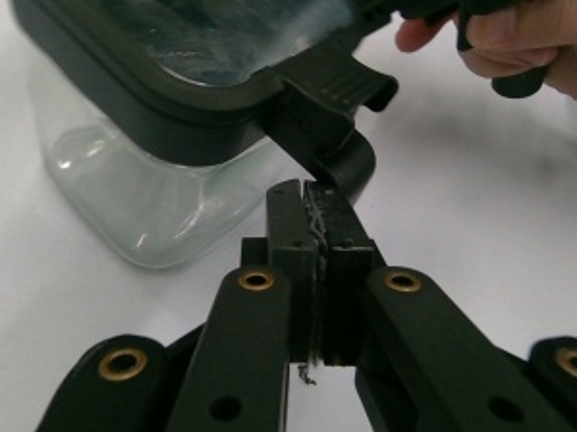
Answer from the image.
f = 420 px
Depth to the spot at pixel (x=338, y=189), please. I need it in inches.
around 4.1 in

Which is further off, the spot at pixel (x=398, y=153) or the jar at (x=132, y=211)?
the spot at pixel (x=398, y=153)

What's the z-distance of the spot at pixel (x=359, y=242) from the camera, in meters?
around 0.082 m

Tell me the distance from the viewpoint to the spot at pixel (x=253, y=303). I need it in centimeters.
around 6.7 cm

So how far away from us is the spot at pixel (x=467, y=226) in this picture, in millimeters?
around 219 mm

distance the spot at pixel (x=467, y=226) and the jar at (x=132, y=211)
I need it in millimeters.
around 163 mm

